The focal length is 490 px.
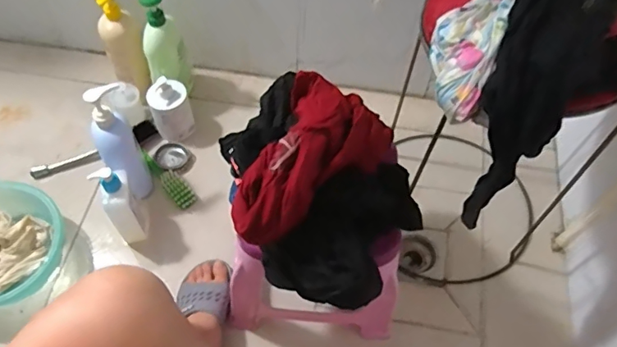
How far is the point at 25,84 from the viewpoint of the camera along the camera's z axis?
4.082 feet

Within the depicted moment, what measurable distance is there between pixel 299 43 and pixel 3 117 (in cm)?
74.3

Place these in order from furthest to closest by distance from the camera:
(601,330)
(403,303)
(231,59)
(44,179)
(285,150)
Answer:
1. (231,59)
2. (44,179)
3. (403,303)
4. (601,330)
5. (285,150)

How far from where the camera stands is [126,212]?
88.0cm

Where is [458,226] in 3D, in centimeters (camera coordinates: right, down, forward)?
(30.5, 11.5, 102.6)

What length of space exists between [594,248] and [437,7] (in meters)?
0.526

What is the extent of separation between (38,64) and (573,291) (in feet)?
4.447

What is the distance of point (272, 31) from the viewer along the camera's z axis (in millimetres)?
1183

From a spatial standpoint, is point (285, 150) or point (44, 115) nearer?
point (285, 150)

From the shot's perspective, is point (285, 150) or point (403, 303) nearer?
point (285, 150)

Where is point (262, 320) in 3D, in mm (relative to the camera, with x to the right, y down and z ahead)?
(-89, 276, 882)

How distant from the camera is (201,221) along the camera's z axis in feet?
3.282

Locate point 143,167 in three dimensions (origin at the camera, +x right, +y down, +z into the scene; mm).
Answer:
(-343, -9, 995)

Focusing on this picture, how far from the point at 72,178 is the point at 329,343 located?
67.7 centimetres

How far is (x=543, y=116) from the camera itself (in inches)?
22.50

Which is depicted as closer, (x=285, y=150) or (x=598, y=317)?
(x=285, y=150)

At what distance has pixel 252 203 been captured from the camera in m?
0.535

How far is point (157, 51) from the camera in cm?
106.9

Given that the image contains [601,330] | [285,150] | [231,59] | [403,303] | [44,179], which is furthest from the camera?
[231,59]

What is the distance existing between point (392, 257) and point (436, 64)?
25.9cm

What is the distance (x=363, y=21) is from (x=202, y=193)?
522 millimetres

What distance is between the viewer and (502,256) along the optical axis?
0.986m

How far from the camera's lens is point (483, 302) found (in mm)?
945
